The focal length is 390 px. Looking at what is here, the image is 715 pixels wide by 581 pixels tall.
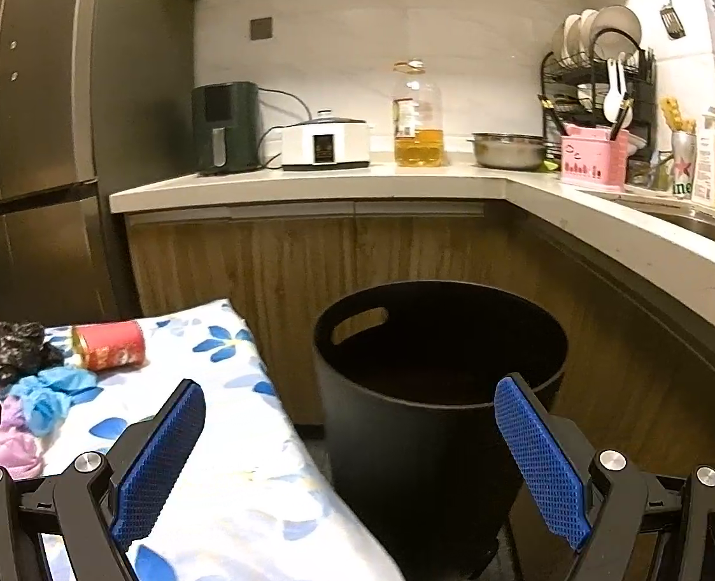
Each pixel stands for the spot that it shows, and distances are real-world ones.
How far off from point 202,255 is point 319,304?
320 mm

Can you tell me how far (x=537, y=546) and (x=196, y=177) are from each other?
1336 mm

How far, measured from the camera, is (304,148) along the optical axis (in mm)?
1022

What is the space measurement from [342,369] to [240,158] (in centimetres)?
94.0

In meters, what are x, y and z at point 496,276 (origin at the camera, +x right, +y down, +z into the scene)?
(0.334, -0.032, 0.891)

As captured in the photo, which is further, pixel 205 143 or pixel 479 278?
pixel 205 143

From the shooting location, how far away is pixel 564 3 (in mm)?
1034

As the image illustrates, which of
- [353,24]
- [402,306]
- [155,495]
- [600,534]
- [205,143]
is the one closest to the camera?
[600,534]

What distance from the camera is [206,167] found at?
3.594ft

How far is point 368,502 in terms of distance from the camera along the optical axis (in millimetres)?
292

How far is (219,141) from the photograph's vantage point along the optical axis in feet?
3.479

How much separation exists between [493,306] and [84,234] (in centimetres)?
90.1

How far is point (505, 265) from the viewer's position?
875 millimetres

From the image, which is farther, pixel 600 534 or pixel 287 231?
pixel 287 231

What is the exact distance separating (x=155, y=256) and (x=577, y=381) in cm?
98.2

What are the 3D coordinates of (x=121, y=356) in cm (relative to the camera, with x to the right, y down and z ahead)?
(-26.6, 7.7, 37.6)

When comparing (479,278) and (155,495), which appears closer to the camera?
(155,495)

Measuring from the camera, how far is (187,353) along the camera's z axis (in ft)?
1.474

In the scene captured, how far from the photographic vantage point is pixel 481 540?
31.9cm

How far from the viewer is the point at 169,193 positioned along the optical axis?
840mm

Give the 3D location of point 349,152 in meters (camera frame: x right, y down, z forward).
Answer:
(-0.023, -0.390, 1.050)

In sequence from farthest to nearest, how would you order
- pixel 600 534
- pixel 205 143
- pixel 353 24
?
pixel 353 24
pixel 205 143
pixel 600 534

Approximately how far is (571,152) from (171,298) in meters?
1.060
